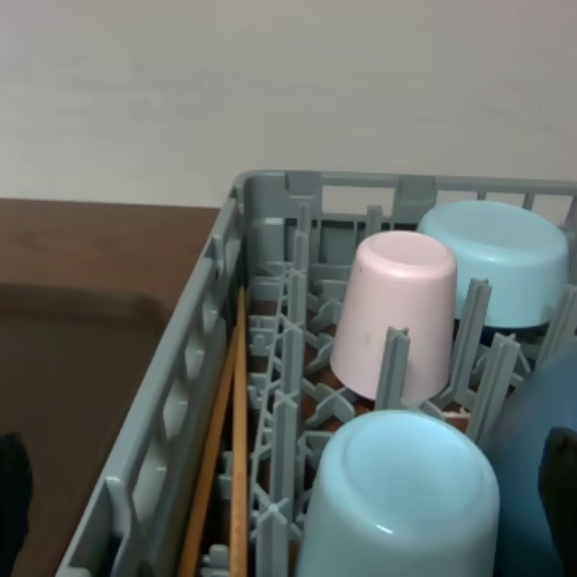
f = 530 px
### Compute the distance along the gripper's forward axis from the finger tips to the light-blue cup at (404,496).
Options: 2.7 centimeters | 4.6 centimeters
4.6 centimeters

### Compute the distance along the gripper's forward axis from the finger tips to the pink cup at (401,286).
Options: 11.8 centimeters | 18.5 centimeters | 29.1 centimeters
18.5 centimeters

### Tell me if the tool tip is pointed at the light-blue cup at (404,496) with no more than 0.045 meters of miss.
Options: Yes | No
No

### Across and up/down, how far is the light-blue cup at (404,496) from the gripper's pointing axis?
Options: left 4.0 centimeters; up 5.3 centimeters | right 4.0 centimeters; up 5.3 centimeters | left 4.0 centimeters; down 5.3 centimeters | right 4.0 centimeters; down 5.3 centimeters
right 4.0 centimeters; down 5.3 centimeters

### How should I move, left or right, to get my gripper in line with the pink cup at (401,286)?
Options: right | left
right

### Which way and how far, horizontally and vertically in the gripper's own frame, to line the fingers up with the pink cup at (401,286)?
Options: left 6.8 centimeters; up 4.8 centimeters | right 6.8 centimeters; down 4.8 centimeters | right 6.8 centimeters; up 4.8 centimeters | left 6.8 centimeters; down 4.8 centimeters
right 6.8 centimeters; down 4.8 centimeters

